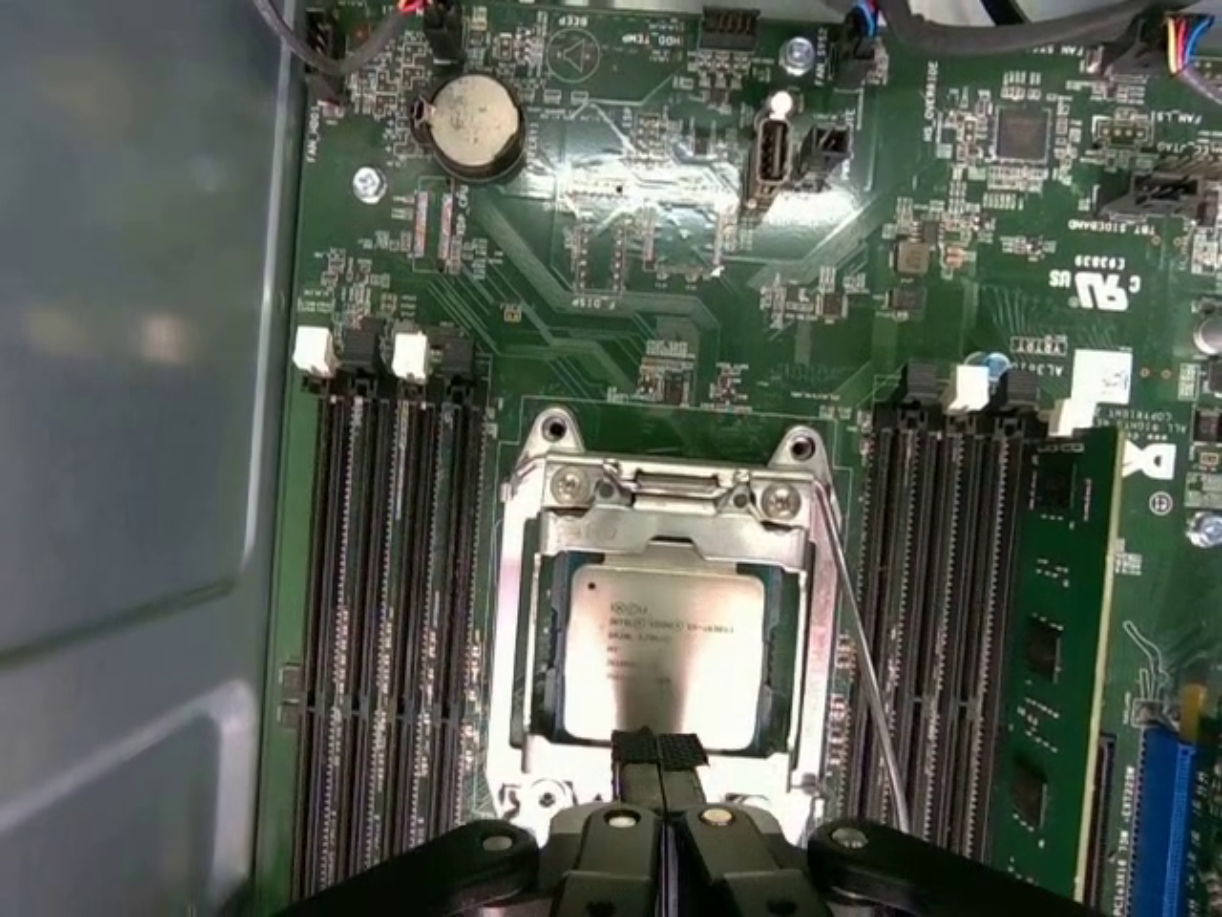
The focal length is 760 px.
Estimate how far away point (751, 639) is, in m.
0.164
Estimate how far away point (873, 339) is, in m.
0.170
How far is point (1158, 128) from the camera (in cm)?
16.8
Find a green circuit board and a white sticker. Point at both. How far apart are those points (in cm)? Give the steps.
Green circuit board: pixel (613, 281), depth ≈ 17.1 cm
White sticker: pixel (1100, 371), depth ≈ 16.9 cm
Gap in the image plane ≈ 11.2 cm
Depth gap = 17.1 − 16.9 = 0.2 cm
Total distance = √(gap in the image plane² + depth gap²) = √(11.2² + 0.2²) = 11.2 cm
